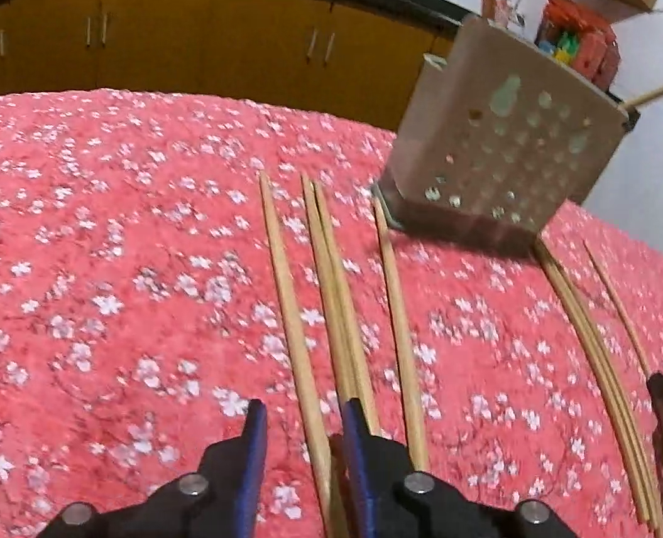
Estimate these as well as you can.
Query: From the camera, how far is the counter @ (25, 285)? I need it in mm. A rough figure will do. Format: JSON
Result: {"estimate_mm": 138}
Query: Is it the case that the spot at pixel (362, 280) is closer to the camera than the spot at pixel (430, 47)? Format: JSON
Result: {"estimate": true}
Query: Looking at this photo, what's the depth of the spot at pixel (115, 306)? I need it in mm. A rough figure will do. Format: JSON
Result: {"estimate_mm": 146}
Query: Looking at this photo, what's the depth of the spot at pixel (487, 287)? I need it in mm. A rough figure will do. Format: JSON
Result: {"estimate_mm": 233}
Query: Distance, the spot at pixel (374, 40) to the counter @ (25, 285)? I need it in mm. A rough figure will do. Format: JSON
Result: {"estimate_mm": 1329}
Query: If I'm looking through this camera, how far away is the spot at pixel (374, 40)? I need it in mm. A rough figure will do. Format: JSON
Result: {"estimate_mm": 1160}
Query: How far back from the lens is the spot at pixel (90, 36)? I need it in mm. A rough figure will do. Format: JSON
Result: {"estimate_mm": 936}
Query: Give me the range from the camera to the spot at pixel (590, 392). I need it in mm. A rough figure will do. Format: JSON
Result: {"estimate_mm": 195}
